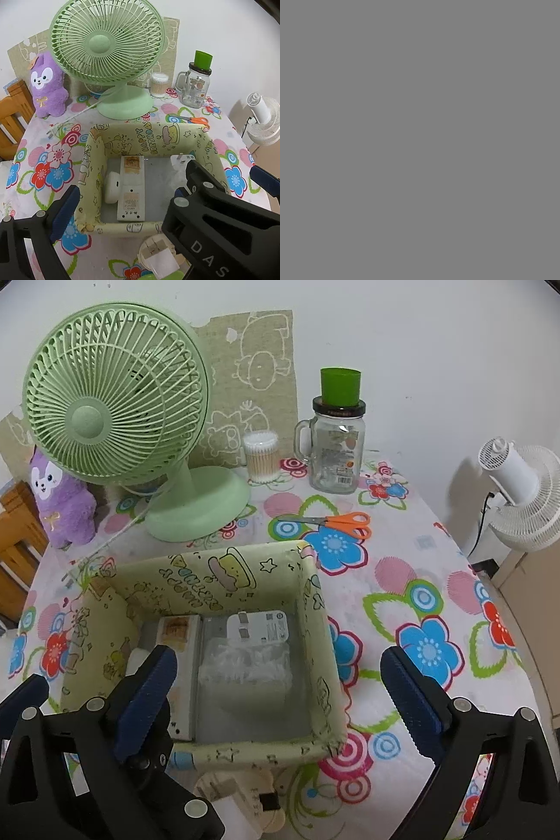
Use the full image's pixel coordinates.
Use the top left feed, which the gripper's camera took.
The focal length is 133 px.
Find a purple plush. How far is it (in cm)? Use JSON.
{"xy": [46, 86], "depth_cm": 30.7}
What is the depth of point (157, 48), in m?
0.183
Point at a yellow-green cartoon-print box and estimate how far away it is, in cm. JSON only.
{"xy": [152, 138], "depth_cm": 22.3}
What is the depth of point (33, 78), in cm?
29.2
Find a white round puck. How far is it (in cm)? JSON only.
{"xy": [111, 187], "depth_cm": 19.9}
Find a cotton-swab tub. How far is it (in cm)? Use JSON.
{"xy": [159, 85], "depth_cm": 37.8}
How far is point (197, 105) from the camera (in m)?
0.369
